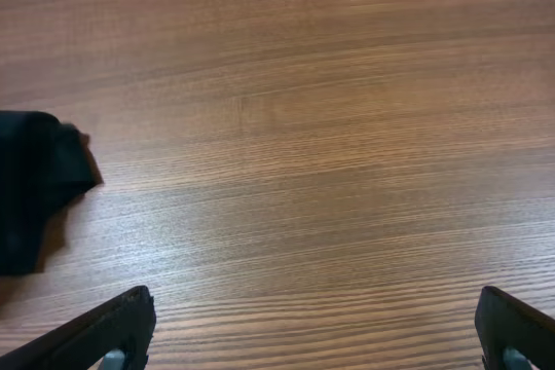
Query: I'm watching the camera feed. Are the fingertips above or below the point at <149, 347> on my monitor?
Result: Above
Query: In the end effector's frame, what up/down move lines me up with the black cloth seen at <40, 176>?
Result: Down: 6 cm
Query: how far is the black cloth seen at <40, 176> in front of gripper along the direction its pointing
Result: Around 22 cm
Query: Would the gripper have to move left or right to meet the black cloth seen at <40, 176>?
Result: Left
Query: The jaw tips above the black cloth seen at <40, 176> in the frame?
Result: No
